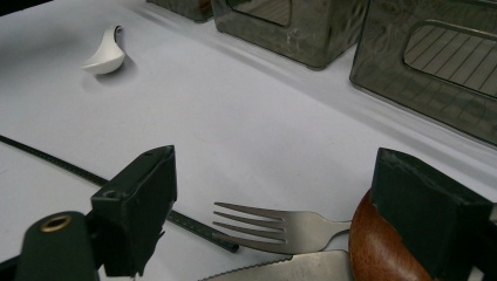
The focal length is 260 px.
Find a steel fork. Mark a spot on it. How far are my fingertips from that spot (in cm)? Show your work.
Where the fingertips would meet: pixel (268, 155), depth ≈ 11.2 cm
Steel fork: pixel (264, 225), depth ≈ 14.0 cm
Ahead = object depth − fingertip depth = 14.0 − 11.2 = 2.8 cm
Right of the fingertips ≈ 0.0 cm
Down from the fingertips ≈ 4.0 cm
Total distance = √(ahead² + right² + down²) = √(2.8² + 0.0² + 4.0²) = 4.9 cm
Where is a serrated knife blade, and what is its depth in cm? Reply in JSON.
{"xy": [293, 268], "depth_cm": 12.3}
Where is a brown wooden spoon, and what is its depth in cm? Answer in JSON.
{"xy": [380, 251], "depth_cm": 10.8}
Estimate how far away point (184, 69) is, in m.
0.255
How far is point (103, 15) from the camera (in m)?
0.377
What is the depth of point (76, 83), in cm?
26.1
